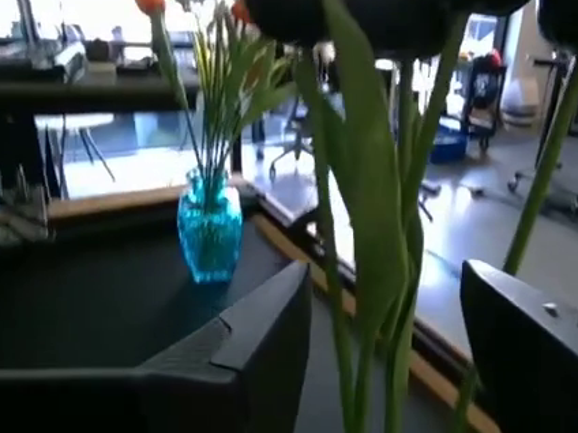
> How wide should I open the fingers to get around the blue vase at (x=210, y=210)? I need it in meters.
That'd be about 0.07 meters.
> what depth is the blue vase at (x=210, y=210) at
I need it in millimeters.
Close to 489 millimeters.
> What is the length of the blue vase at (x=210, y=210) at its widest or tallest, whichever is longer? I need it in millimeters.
It's 122 millimeters long.
